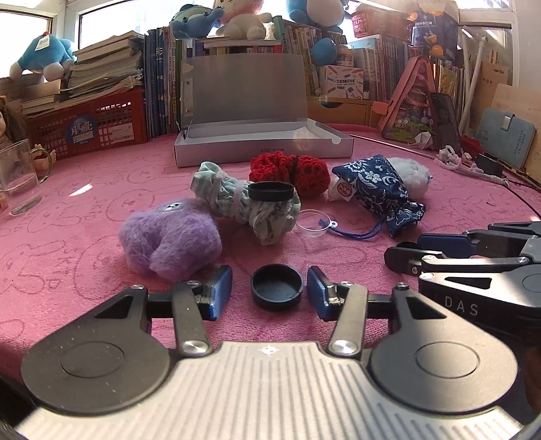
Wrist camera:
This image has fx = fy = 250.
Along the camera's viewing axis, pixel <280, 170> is 24.9 centimetres out.
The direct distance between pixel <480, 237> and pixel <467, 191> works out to 24.6 centimetres.
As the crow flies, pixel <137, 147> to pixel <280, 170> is 42.1 centimetres.
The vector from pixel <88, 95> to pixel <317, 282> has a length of 64.2 centimetres.
